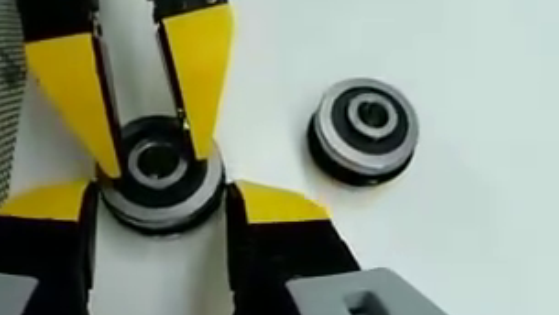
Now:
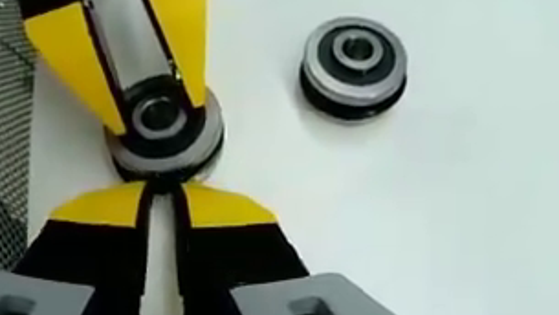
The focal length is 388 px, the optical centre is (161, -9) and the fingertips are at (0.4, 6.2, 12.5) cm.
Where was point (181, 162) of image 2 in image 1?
[176, 215]
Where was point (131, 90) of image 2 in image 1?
[129, 127]
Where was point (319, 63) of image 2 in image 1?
[331, 122]
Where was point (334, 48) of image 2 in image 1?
[349, 110]
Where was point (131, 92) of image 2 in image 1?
[129, 129]
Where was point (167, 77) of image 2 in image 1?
[171, 120]
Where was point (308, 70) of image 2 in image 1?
[319, 128]
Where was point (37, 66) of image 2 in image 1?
[30, 83]
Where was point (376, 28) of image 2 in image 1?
[393, 94]
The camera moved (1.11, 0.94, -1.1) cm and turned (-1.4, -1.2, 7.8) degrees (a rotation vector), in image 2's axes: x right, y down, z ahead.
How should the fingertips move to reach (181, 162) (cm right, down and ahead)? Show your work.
Match in image 1: (176, 215)
Lens distortion: too large to triangulate
Depth: about 11.5 cm
Right of the camera: about 0.6 cm
Down from the camera: about 5.5 cm
Offset = (right, down, depth) - fingertips = (0.6, 5.5, 11.5) - (0.4, 6.2, 12.5) = (0.2, -0.7, -1.0) cm
If I closed now, would that point be between the fingertips? yes
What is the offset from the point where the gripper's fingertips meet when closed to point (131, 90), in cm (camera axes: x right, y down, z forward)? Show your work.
Match in image 1: (129, 127)
Lens distortion: too large to triangulate
Depth: about 14.1 cm
Right of the camera: about -1.2 cm
Down from the camera: about 3.7 cm
Offset = (right, down, depth) - fingertips = (-1.2, 3.7, 14.1) - (0.4, 6.2, 12.5) = (-1.6, -2.5, 1.6) cm
If I closed now, would that point be between the fingertips? no
